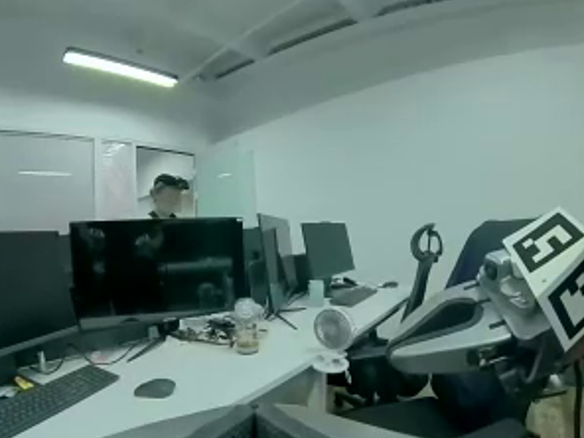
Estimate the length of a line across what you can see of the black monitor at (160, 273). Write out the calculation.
Physical size ≈ 35.0 cm
Opposite edges: (156, 220), (164, 319)
Size in the image = √((164 - 156)² + (319 - 220)²) = 99 px
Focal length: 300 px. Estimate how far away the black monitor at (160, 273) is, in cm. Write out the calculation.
Distance from the camera = focal length · physical size / size in the image = 300 · 35.0 / 99 = 106.1 cm
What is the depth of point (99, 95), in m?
3.077
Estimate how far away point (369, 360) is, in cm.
111.2
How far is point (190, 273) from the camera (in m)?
1.069
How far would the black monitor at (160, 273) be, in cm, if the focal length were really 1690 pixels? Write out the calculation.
Distance from the camera = focal length · physical size / size in the image = 1690 · 35.0 / 99 = 597.5 cm
